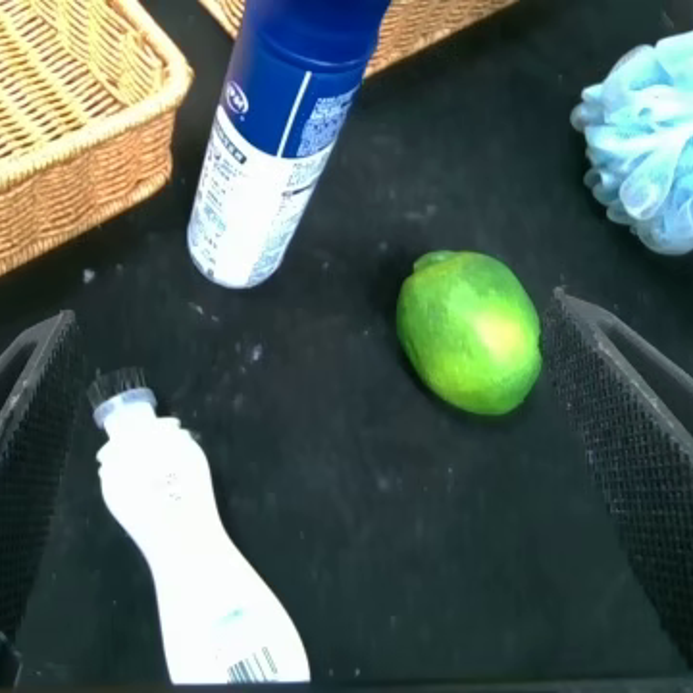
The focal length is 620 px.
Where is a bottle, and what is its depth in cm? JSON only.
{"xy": [305, 45], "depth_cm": 19.6}
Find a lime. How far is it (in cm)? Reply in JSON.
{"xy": [468, 318], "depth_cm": 27.9}
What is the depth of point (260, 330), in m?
0.315
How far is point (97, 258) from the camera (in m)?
0.309
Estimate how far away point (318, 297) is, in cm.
33.1
